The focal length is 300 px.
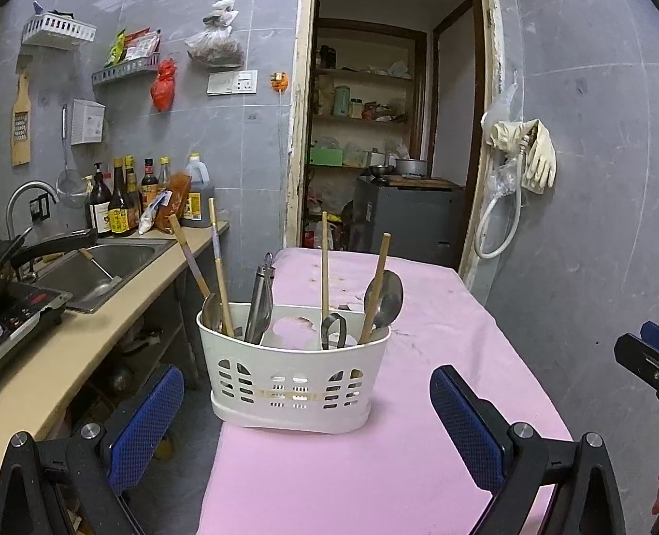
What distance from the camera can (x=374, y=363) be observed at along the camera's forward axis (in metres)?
0.27

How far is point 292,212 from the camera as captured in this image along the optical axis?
102.6cm

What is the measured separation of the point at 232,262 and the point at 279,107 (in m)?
0.59

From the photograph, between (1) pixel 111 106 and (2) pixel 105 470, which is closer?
(2) pixel 105 470

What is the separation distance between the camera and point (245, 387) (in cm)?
26.6

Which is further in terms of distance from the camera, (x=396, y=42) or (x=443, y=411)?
(x=396, y=42)

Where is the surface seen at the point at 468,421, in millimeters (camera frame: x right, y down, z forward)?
(44, 46, 75)

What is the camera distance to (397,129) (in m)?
2.12

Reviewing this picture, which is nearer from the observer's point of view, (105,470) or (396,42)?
(105,470)

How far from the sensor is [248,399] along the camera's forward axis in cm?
27.3

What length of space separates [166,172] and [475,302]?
1.05 m

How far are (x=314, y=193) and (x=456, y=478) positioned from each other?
2037 millimetres

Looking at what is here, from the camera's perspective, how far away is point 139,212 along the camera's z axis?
882 millimetres

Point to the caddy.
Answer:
(293, 370)

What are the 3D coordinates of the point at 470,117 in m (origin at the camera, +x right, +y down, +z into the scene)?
(0.774, -0.816, 1.338)

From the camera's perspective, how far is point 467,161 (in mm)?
1414

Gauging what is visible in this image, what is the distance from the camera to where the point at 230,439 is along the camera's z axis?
271 mm

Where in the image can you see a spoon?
(387,299)

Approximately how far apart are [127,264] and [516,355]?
102.5 cm
